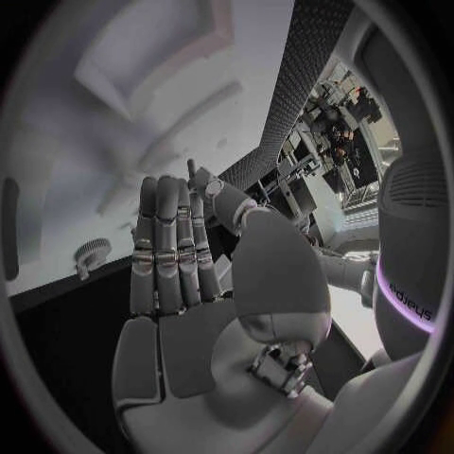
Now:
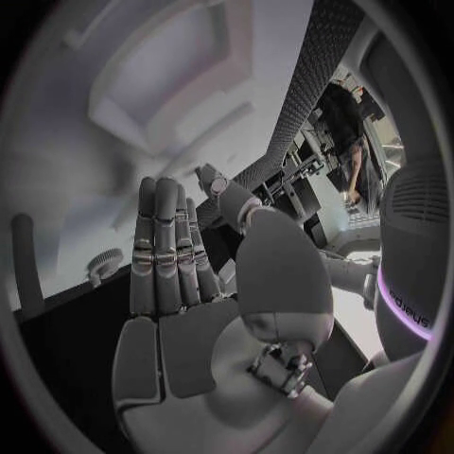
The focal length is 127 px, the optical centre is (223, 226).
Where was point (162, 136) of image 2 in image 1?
[146, 110]
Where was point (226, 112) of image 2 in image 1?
[214, 89]
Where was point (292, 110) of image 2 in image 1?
[285, 98]
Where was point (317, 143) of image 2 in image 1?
[313, 144]
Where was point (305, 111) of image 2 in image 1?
[298, 101]
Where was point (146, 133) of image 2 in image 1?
[129, 105]
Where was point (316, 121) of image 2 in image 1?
[312, 122]
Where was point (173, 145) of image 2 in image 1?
[158, 121]
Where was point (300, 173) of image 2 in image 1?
[296, 173]
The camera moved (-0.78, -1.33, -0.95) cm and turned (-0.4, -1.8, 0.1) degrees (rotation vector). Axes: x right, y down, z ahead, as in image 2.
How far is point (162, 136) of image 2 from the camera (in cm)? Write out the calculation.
In image 1: (146, 110)
Lens distortion: too large to triangulate
Depth ≈ 7.3 cm
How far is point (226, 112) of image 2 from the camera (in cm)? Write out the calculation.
In image 1: (214, 89)
Lens distortion: too large to triangulate
Depth ≈ 8.8 cm
